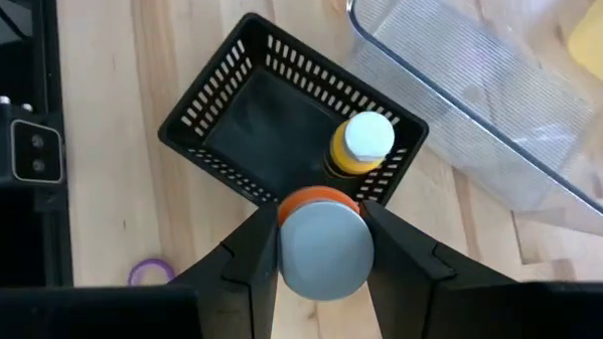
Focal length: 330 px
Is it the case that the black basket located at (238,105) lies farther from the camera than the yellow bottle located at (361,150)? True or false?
True
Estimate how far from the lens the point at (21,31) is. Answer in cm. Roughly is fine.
27 cm
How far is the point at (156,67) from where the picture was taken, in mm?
275 mm
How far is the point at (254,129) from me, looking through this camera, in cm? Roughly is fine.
27 cm
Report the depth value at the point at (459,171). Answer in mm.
283 mm
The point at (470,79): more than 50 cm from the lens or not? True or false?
False
